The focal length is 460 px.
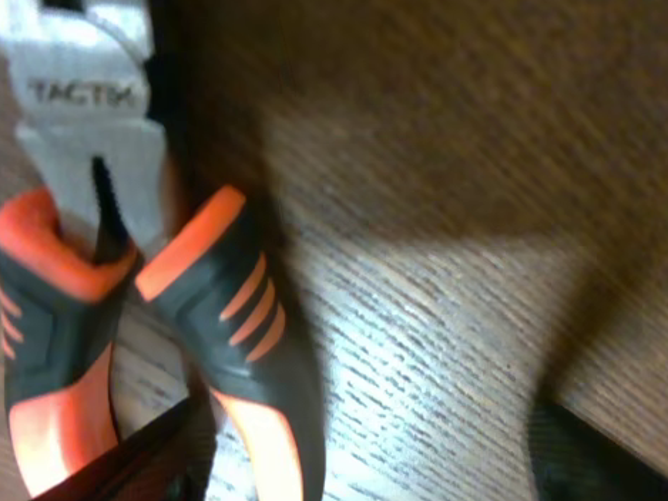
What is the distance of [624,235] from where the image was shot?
0.251 ft

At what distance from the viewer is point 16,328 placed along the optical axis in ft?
0.233

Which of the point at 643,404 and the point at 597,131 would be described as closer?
the point at 597,131

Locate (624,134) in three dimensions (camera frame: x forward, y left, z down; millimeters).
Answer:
(69, -45, -18)

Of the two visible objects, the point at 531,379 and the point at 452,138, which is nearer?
the point at 452,138

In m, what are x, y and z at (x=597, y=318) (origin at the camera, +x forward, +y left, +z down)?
(0.084, -0.050, 0.013)

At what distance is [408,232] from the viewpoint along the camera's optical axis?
7.9cm

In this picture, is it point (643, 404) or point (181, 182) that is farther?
point (643, 404)

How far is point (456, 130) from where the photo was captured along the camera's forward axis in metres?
0.070

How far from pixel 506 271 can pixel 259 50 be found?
55 millimetres

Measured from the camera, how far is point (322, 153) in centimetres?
7.4

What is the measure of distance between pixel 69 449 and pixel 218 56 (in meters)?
0.069

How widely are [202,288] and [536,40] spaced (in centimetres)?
5.9

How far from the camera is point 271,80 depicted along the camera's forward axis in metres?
0.069

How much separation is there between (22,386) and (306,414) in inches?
1.79

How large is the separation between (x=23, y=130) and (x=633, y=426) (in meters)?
0.123

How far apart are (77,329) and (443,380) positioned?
66 millimetres

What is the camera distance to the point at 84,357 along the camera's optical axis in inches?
3.01

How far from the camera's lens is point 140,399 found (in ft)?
0.326

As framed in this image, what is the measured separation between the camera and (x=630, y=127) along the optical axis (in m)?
0.068

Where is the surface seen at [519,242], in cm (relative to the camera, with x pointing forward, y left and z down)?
(7.8, -3.2, -0.1)
